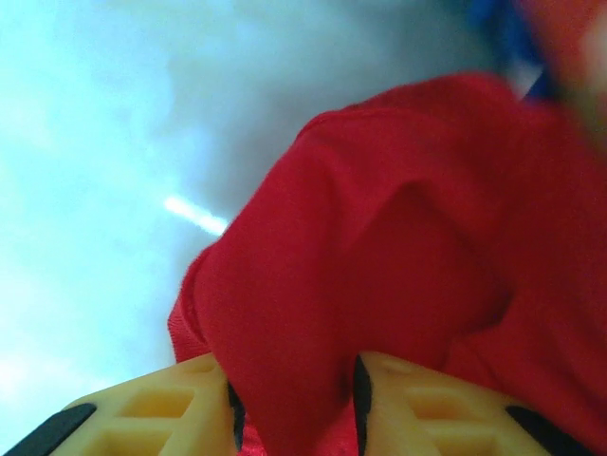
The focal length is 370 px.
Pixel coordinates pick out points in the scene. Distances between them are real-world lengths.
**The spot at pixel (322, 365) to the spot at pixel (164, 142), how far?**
Estimated: 6.4 cm.

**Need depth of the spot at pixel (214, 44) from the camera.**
The depth is 9.0 cm.

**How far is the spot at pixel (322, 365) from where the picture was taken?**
It's roughly 8.1 cm from the lens.

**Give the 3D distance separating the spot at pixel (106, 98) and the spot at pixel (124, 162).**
That's roughly 1.6 cm.

